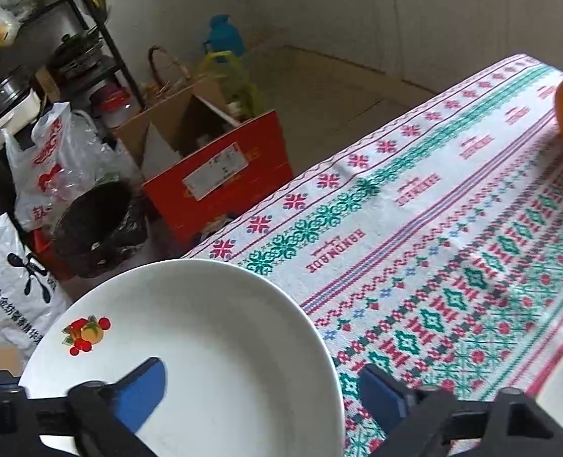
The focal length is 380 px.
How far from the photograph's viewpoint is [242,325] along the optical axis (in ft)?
0.52

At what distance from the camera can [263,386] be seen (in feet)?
0.47

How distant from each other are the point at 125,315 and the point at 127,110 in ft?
4.07

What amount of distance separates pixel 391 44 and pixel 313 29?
1.245ft

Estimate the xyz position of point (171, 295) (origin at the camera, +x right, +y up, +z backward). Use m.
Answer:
(-0.053, -0.031, -0.174)

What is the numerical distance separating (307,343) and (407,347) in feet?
0.21

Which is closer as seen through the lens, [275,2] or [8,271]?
[8,271]

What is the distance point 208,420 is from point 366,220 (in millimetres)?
146

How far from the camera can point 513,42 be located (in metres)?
0.73

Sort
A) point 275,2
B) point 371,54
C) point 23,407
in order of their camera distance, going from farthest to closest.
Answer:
1. point 275,2
2. point 371,54
3. point 23,407

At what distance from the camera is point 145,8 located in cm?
130.8

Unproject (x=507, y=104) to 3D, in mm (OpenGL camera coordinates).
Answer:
(196, 115, -273)

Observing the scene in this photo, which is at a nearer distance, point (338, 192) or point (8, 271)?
point (338, 192)

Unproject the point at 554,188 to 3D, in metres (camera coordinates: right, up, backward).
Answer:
(0.188, 0.034, -0.209)

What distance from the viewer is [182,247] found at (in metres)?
0.81

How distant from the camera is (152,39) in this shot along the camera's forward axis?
1.40m

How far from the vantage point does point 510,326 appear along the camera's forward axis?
0.530 feet

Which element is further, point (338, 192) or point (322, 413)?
point (338, 192)

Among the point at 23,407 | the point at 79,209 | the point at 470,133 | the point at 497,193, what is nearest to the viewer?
the point at 23,407

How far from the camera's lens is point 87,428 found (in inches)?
2.43

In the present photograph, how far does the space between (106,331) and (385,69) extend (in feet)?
4.19

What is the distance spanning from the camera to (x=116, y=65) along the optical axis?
110.2 centimetres

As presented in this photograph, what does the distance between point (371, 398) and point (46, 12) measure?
4.165ft
